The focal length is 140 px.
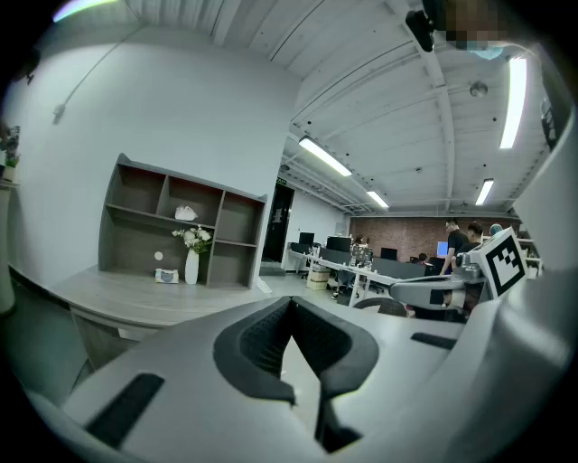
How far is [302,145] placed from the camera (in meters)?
1.784

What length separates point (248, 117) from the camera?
0.819 m

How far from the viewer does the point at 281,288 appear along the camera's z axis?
9.244 ft

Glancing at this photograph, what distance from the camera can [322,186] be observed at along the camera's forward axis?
407.5 cm

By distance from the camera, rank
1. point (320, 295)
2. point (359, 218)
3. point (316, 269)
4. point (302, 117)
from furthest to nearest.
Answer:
point (359, 218)
point (316, 269)
point (320, 295)
point (302, 117)

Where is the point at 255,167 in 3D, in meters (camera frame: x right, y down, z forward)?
(-0.240, -0.453, 0.888)

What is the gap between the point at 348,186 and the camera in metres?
3.735

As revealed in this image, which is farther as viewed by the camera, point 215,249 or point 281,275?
point 281,275

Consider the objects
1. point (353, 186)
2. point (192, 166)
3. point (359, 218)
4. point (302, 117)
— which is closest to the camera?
point (192, 166)

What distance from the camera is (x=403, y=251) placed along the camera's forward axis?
384.8 centimetres

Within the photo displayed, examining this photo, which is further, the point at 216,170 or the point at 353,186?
the point at 353,186

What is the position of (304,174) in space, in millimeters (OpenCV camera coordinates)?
(389, -1455, 3286)

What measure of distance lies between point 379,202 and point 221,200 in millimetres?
4185

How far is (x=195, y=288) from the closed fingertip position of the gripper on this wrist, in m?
0.732

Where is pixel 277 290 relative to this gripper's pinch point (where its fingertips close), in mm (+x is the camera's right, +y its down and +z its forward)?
(-248, 1145, 2559)

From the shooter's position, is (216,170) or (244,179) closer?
(216,170)

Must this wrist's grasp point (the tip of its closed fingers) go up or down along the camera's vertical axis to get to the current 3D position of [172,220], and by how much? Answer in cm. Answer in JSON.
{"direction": "up", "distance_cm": 11.2}

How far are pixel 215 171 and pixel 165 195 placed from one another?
32.4 cm

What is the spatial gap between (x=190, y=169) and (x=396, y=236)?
562.7 cm

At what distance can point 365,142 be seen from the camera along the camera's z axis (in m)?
1.931

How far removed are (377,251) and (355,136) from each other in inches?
166.82

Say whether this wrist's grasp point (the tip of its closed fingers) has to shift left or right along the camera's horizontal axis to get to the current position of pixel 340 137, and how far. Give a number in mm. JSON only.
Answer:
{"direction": "right", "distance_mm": 866}

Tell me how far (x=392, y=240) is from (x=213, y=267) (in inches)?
213.66

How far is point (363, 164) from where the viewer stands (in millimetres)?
2564

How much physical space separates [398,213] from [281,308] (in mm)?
5704

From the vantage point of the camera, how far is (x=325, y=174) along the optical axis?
329.1cm

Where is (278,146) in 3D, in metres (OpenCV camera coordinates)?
(-0.086, -0.682, 0.982)
